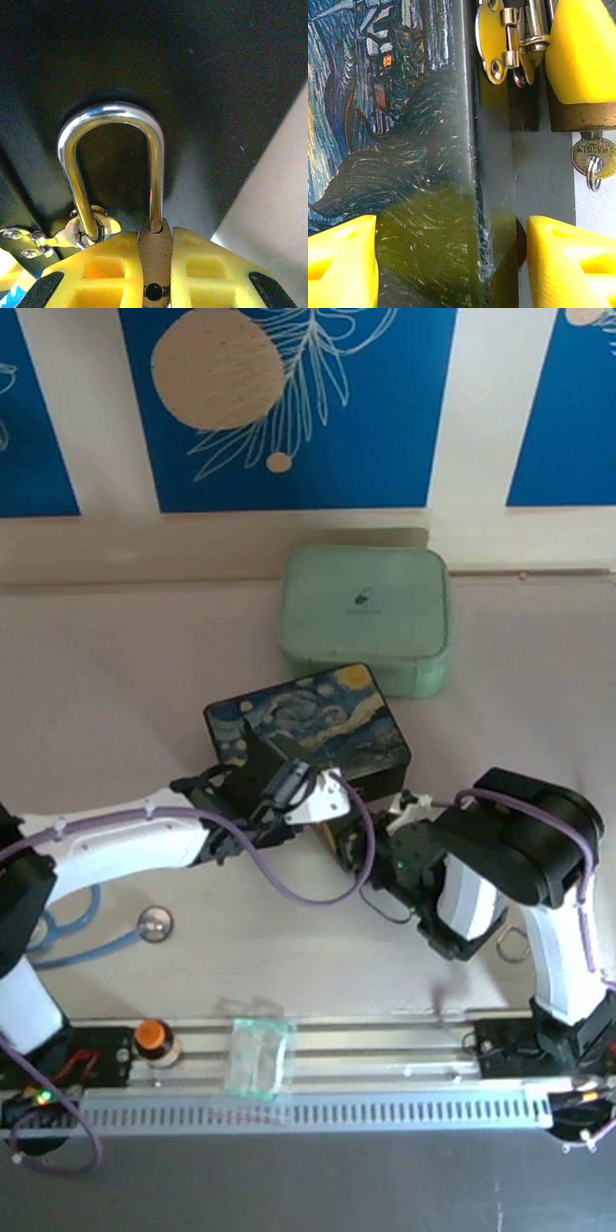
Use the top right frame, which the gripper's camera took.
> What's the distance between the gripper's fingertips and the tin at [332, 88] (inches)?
2.3 inches
